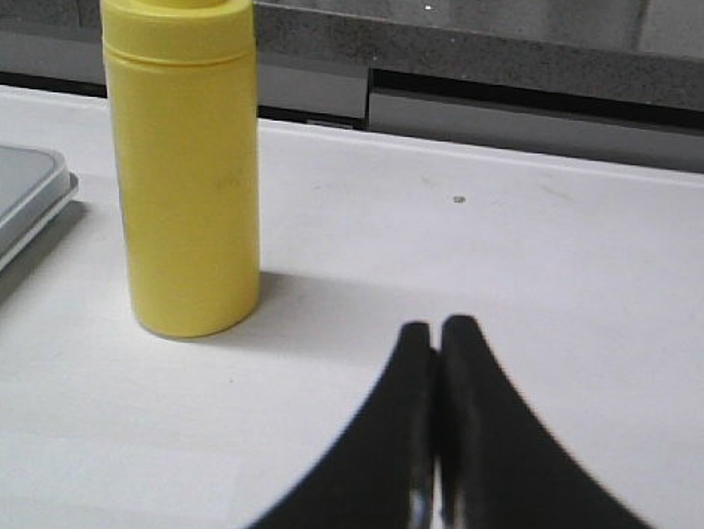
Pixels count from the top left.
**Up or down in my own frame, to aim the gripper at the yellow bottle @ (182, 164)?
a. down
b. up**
a

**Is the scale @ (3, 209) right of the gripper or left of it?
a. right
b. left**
b

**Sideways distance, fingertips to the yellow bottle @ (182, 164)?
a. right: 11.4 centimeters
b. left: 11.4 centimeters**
b

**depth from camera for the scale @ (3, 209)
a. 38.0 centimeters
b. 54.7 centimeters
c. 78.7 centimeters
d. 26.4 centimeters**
a

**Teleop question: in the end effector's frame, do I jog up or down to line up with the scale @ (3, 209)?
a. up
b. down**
b

